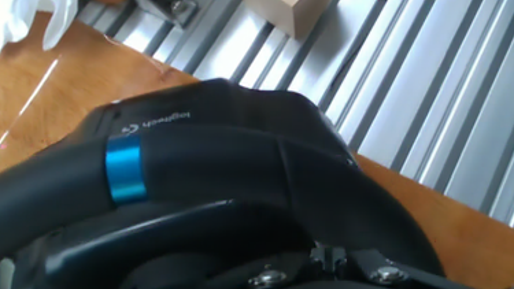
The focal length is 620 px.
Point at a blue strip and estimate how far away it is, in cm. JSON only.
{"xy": [124, 147], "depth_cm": 24.0}
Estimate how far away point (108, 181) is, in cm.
23.6
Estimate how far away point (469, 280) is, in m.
0.48
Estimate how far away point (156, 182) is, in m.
0.24
